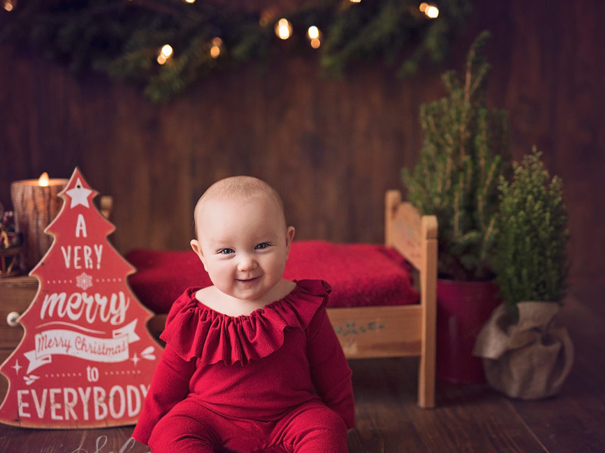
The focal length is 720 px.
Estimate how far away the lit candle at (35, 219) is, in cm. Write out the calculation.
Opposite edges: (45, 173), (24, 270)
Physical size ≈ 27.6 cm
Size in pixels = √((45 − 24)² + (270 − 173)²) = 99 px
Distance from the camera = focal length × physical size / size in pixels = 720 × 27.6 / 99 = 200.7 cm
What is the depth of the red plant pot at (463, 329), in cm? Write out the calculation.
Opposite edges: (470, 281), (465, 384)
Physical size ≈ 30.7 cm
Size in pixels = √((470 − 465)² + (384 − 281)²) = 103 px
Distance from the camera = focal length × physical size / size in pixels = 720 × 30.7 / 103 = 214.6 cm
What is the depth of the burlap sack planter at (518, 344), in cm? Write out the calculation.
Opposite edges: (473, 350), (573, 350)
Physical size ≈ 28.8 cm
Size in pixels = 573 − 473 = 100 px
Distance from the camera = focal length × physical size / size in pixels = 720 × 28.8 / 100 = 207.4 cm
